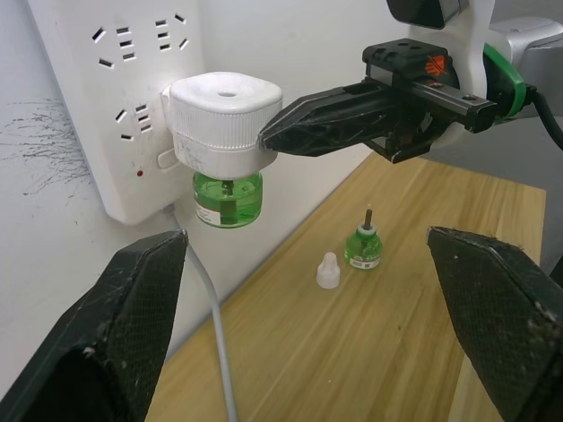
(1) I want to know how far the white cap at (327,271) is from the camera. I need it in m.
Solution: Approximately 0.380 meters.
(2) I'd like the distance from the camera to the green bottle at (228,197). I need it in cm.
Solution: Depth: 19.5 centimeters.
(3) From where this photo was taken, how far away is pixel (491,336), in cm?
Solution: Roughly 7.4 centimeters from the viewpoint.
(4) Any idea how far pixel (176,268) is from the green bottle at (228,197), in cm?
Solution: Just about 10.3 centimeters.
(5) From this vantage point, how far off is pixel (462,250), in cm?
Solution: Looks like 8.6 centimeters.
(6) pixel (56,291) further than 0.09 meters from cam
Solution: Yep
